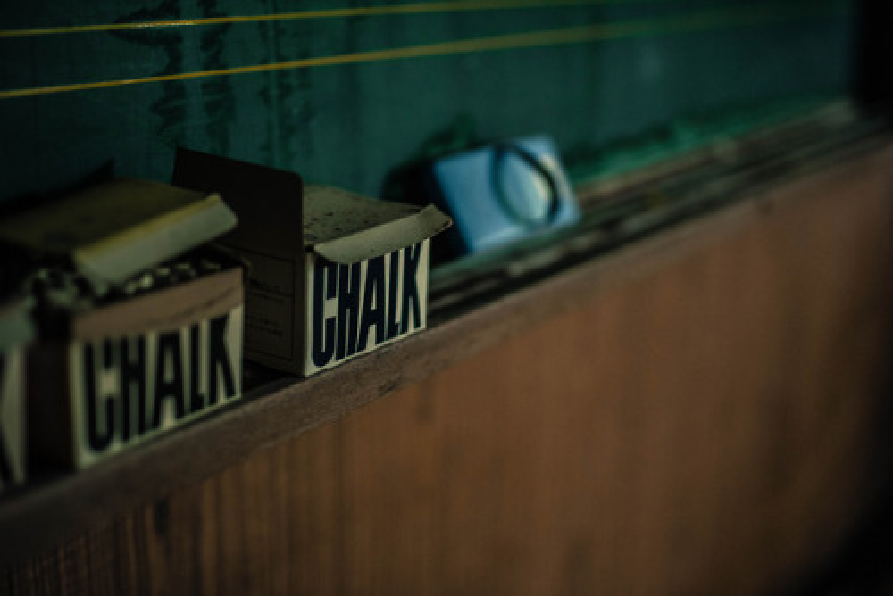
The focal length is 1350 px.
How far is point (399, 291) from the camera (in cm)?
72.8
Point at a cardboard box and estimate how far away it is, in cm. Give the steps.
Pixel: (320, 264)
Endpoints: (177, 161), (420, 329)
Size in the image = sqrt((420 - 177)^2 + (329 - 161)^2) = 295 px
Real size ≈ 15.0 cm
Distance from the camera = focal length * real size / size in the image = 1350 * 15.0 / 295 = 68.6 cm
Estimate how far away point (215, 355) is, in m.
0.641
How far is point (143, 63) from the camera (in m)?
0.672
